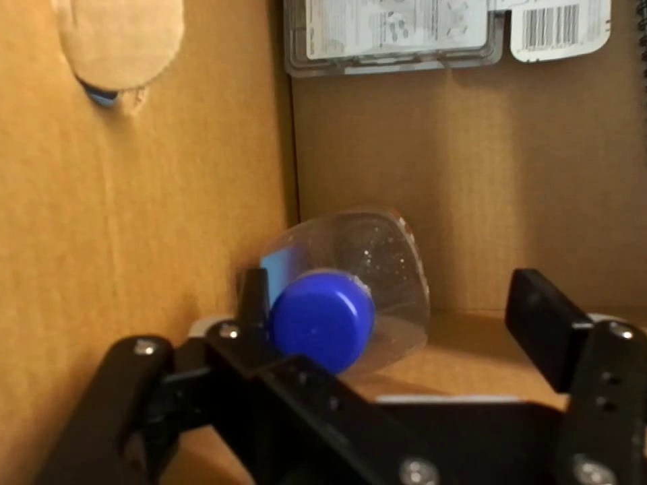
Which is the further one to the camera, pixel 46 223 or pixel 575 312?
pixel 575 312

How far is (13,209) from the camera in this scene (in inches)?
3.92

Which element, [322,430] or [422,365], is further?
[422,365]

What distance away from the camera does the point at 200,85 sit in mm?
192

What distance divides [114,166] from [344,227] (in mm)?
94

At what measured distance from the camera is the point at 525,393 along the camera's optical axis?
17.9cm

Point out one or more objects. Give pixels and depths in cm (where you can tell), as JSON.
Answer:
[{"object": "labelled plastic package", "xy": [398, 41], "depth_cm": 28.8}, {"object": "clear bottle", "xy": [384, 270]}]

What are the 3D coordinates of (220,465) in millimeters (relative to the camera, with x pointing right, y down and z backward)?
(-28, 60, -131)

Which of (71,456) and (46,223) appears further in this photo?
(46,223)

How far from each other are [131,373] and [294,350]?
64mm

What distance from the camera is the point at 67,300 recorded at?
113 millimetres

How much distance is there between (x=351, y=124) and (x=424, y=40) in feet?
0.212

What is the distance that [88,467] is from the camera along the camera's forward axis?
7.6 centimetres

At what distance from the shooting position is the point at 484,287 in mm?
310

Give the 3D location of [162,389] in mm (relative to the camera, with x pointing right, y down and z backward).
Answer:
(-34, 31, -102)

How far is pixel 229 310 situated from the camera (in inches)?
8.14

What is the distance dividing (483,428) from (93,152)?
112 mm

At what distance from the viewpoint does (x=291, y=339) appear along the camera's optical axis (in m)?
0.154
